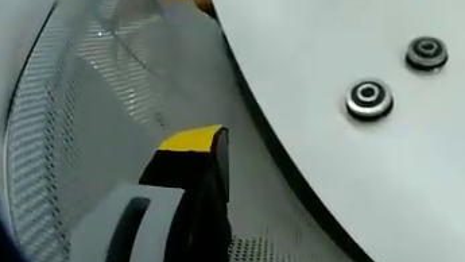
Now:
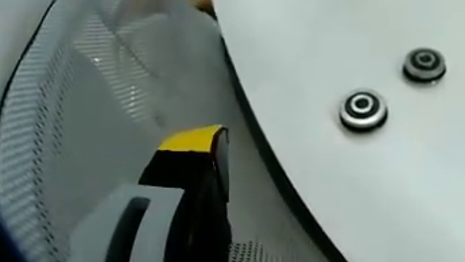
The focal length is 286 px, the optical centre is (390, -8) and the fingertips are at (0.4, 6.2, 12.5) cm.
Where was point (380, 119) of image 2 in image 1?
[385, 108]
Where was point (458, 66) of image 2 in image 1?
[459, 55]
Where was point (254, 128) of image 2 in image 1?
[259, 121]
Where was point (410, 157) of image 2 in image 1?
[416, 144]
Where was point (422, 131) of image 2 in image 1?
[426, 120]
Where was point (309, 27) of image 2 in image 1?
[309, 20]
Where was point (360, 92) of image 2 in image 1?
[365, 81]
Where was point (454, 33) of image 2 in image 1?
[454, 22]
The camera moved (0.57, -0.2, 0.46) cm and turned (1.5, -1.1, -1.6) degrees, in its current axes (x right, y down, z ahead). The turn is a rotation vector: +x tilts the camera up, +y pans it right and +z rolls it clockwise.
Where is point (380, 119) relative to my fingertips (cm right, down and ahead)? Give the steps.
In image 1: (385, 108)
Lens distortion: small
With the camera's turn undone = (385, 108) rotated by (-1.5, 1.1, 1.6) degrees = (387, 117)
Shift in x = 387 - 380 = 7 px, too small to triangulate
Estimated depth ≈ 22.7 cm
Right of the camera ≈ -0.9 cm
Down from the camera ≈ 10.8 cm
From the fingertips = (right, down, depth) - fingertips = (-0.9, 10.8, 22.7) - (0.4, 6.2, 12.5) = (-1.3, 4.6, 10.2) cm
Between the fingers? no
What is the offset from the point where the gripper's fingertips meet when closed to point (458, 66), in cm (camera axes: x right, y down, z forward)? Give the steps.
In image 1: (459, 55)
Lens distortion: small
With the camera's turn undone = (459, 55) rotated by (-1.5, 1.1, 1.6) degrees = (463, 65)
Shift in x = 463 - 458 = 5 px, too small to triangulate
Estimated depth ≈ 30.0 cm
Right of the camera ≈ 7.5 cm
Down from the camera ≈ 8.1 cm
From the fingertips = (right, down, depth) - fingertips = (7.5, 8.1, 30.0) - (0.4, 6.2, 12.5) = (7.1, 1.9, 17.5) cm
Between the fingers? no
